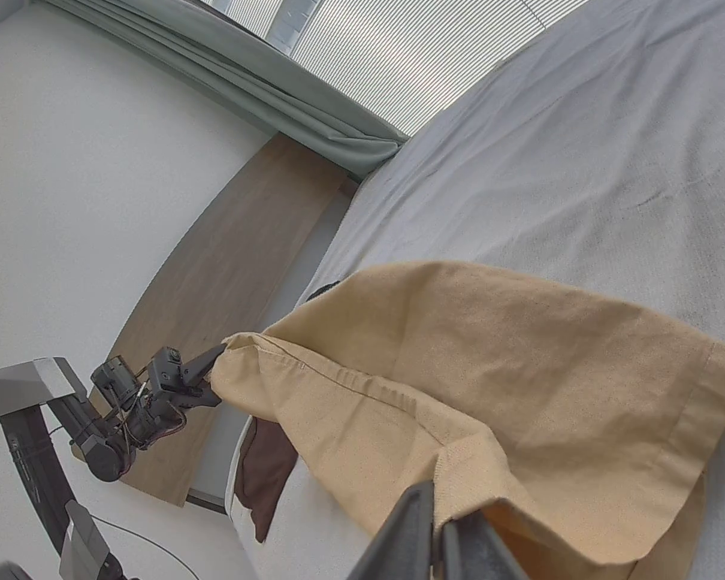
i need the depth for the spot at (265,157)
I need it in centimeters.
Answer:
Approximately 133.9 centimeters.
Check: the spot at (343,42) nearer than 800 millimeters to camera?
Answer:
No.
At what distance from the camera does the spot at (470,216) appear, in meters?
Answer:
Approximately 0.397 meters.
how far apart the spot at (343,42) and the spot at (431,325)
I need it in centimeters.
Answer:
Approximately 134.2 centimeters.
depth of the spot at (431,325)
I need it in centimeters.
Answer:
Approximately 19.2 centimeters.
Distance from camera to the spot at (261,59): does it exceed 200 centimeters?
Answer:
No.
